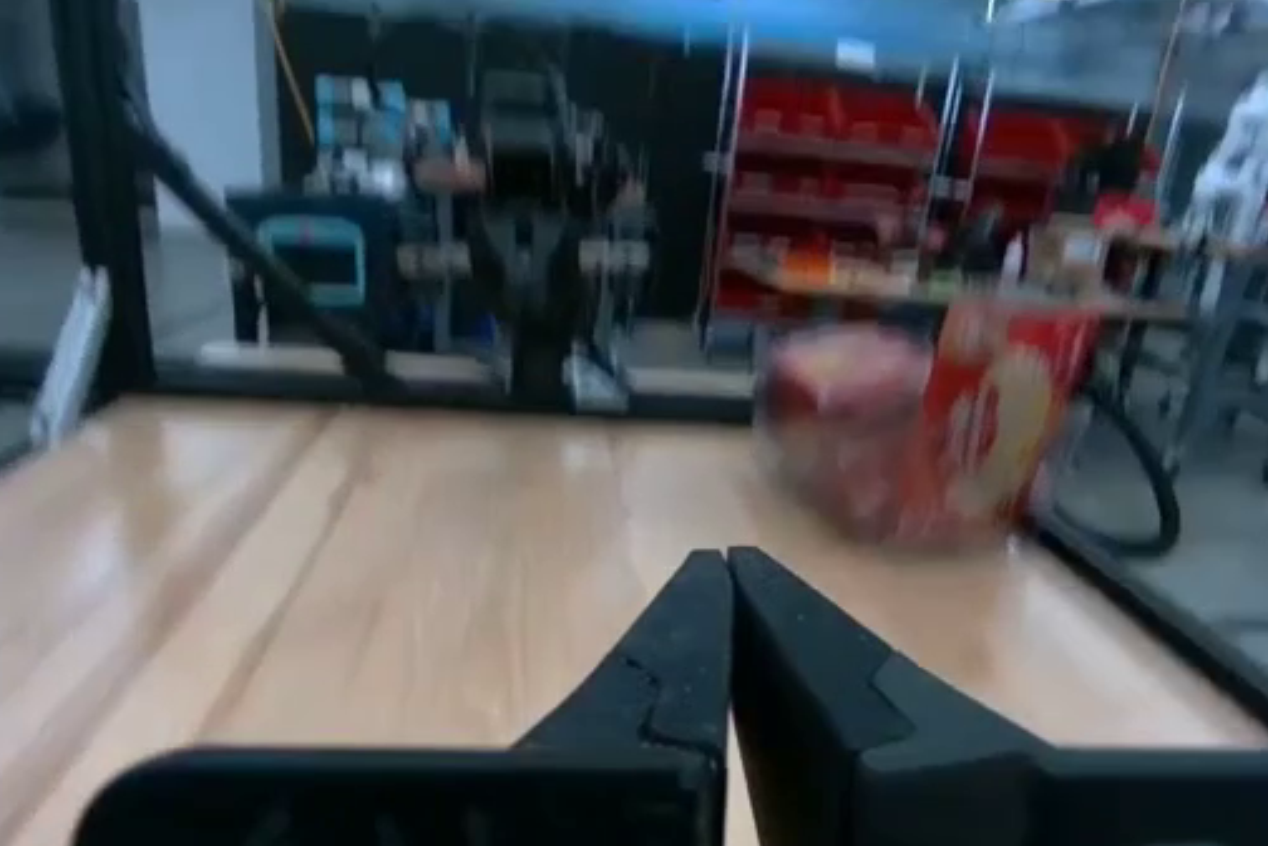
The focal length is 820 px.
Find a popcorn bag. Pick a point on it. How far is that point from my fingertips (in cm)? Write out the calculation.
Where the fingertips would meet: pixel (722, 580), depth ~ 10.9 cm
Popcorn bag: pixel (906, 431), depth ~ 52.2 cm
Forward = object depth - fingertip depth = 52.2 - 10.9 = 41.3 cm
Right of the fingertips ~ 15.8 cm
Down from the fingertips ~ -2.4 cm
Total distance = sqrt(forward**2 + right**2 + down**2) = sqrt(41.3**2 + 15.8**2 + (-2.4)**2) = 44.3 cm
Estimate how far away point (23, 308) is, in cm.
337.0
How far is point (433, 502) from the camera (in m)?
0.556
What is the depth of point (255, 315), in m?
2.736
